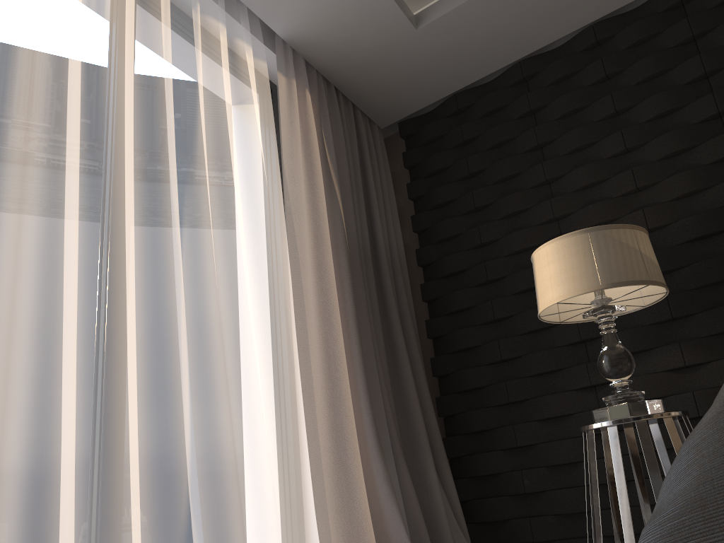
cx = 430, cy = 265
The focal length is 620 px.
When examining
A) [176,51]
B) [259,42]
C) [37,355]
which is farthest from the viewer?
[259,42]

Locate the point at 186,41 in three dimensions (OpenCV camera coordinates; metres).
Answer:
(-0.89, -0.82, 2.27)

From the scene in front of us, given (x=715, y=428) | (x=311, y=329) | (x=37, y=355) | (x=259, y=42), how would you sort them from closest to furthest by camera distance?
(x=715, y=428) → (x=37, y=355) → (x=311, y=329) → (x=259, y=42)

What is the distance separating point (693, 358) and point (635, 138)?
3.31 feet

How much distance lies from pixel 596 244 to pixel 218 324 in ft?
4.18

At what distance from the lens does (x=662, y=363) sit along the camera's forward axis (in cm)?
255

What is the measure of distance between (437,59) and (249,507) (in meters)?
2.24

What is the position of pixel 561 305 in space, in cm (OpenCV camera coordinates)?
(52, 16, 245)

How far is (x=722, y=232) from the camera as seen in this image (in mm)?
2537

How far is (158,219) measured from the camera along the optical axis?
190 centimetres

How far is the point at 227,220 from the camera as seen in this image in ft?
7.29

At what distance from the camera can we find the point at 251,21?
9.00 ft

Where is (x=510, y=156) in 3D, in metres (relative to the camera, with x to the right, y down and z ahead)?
(0.40, -0.55, 3.15)

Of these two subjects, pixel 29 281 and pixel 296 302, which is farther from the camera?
pixel 296 302

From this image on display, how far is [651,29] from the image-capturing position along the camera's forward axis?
2.86 metres

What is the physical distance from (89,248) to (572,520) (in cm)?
212

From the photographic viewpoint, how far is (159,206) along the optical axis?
6.29ft

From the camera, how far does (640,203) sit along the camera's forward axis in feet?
9.08

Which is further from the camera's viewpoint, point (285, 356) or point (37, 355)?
point (285, 356)

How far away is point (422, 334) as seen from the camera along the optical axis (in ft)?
10.9

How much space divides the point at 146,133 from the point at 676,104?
214cm

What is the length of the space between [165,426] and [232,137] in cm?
111
